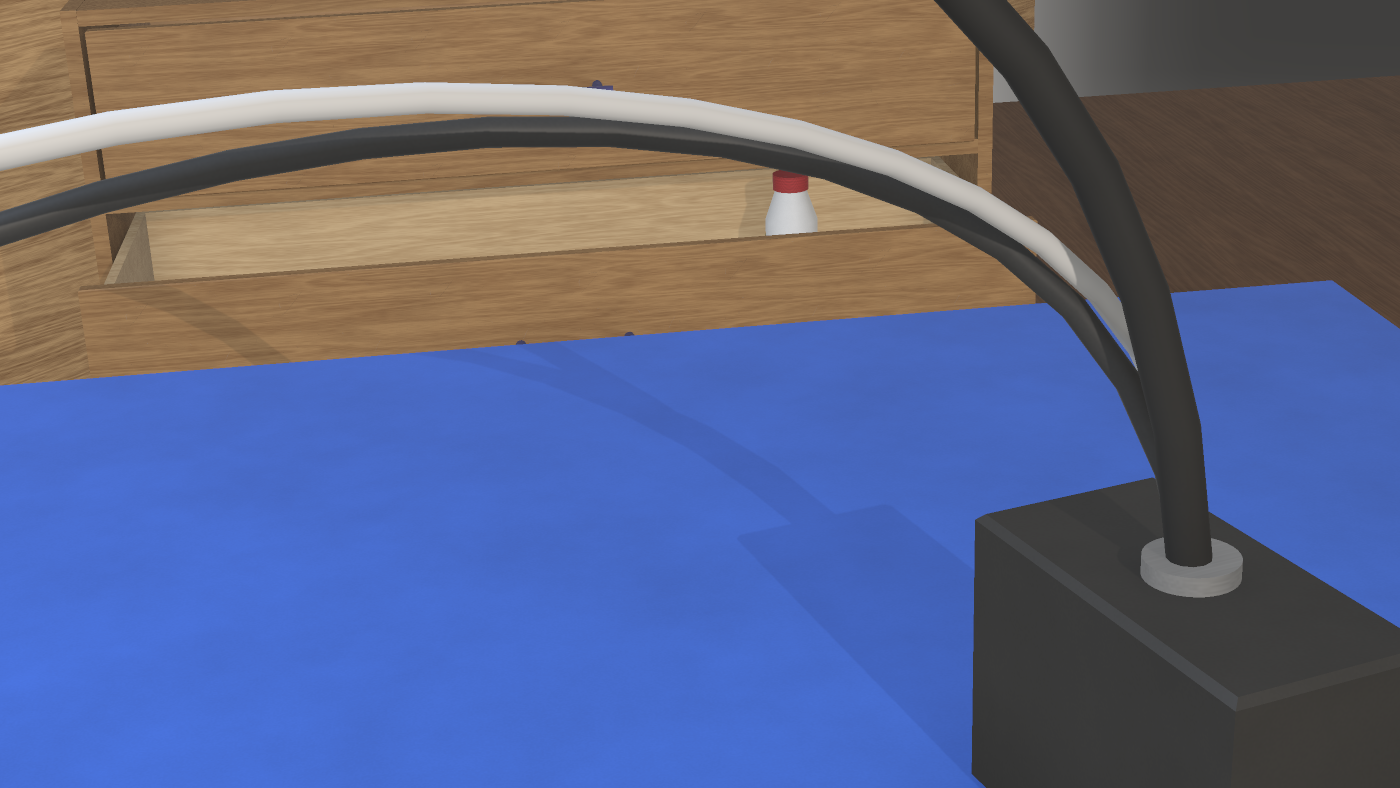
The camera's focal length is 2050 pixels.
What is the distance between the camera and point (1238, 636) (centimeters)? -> 46 centimeters
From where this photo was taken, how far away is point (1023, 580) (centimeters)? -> 51 centimeters
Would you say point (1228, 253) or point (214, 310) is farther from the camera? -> point (1228, 253)
